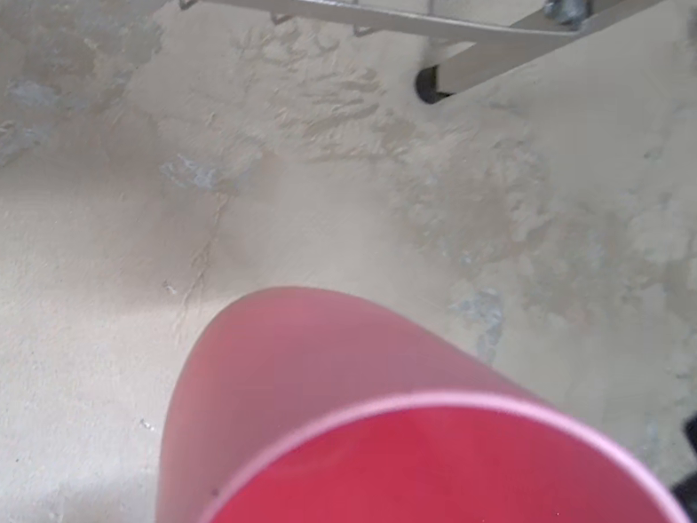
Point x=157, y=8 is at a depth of 24.0 centimeters.
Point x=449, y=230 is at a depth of 31.9 centimeters.
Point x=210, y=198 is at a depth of 25.1 centimeters.
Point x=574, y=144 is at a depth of 36.4 centimeters.
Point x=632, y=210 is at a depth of 38.5 centimeters.
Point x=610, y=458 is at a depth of 9.5 centimeters.
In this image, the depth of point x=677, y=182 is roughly 40.4 centimeters.
